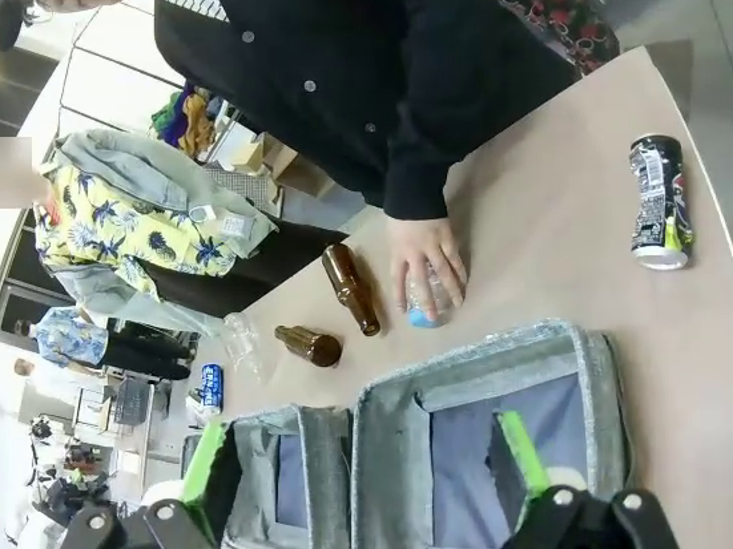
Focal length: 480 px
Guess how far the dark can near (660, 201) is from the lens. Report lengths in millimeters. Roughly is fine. 342 millimeters
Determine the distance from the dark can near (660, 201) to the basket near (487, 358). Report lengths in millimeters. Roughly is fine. 214 millimeters
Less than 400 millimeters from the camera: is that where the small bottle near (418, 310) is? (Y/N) N
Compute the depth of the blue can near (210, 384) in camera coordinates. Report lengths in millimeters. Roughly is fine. 1138 millimeters
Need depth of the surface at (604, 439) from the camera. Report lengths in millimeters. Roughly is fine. 304 millimeters
